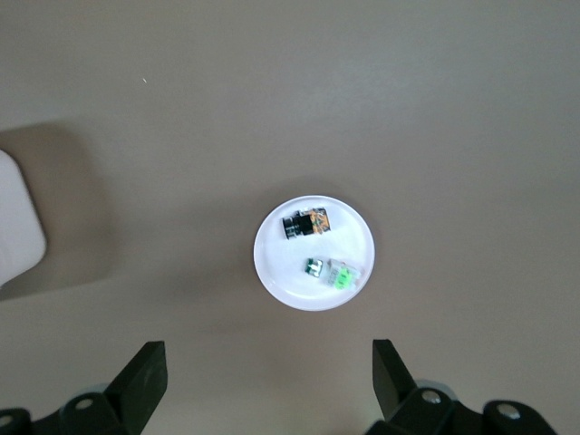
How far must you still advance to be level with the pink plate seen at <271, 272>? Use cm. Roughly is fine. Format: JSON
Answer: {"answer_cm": 38}
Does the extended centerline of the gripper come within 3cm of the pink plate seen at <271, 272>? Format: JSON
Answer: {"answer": false}
